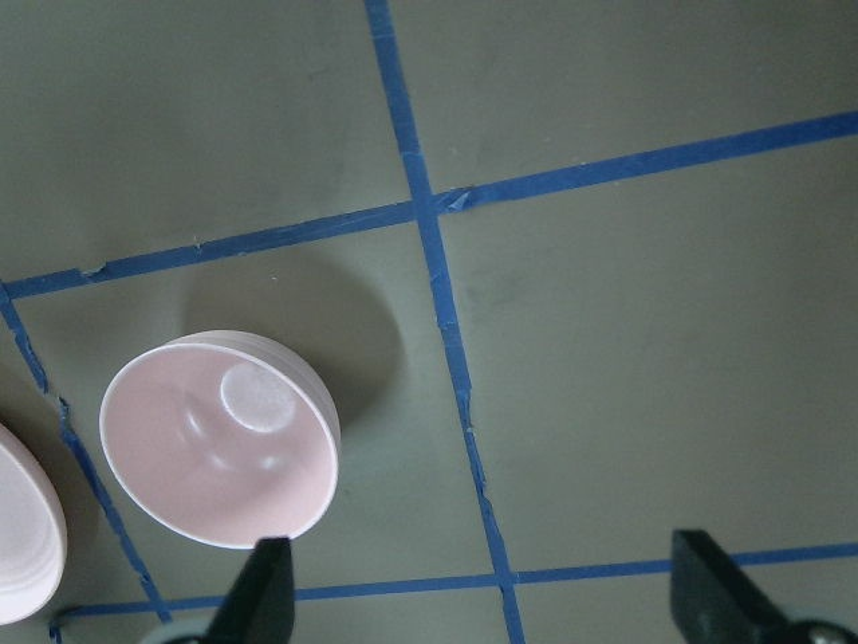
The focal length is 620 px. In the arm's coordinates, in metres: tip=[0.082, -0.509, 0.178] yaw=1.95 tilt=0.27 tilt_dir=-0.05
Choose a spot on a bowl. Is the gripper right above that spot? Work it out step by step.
Bowl: at (219, 423)
Going straight down, the gripper lands at: (494, 324)
Gap right in the image ≈ -0.159 m
Gap up in the image ≈ -0.066 m
Image right, in the arm's axes = (cos(yaw), sin(yaw)) = (cos(1.95), sin(1.95)) = (-0.370, 0.929)
Image up, in the arm's axes = (-sin(yaw), cos(yaw)) = (-0.929, -0.370)
Move = gap right · image right + gap up · image up = -0.159 · (-0.370, 0.929) + (-0.066) · (-0.929, -0.370) = (0.120, -0.123) m
New position = tip + move = (0.082, -0.509) + (0.120, -0.123) = (0.202, -0.632) m
Length of the move = √(0.120² + (-0.123)²) = 0.172 m
Lined up (within 0.02 m)? 0.172 ≥ 0.02, so no
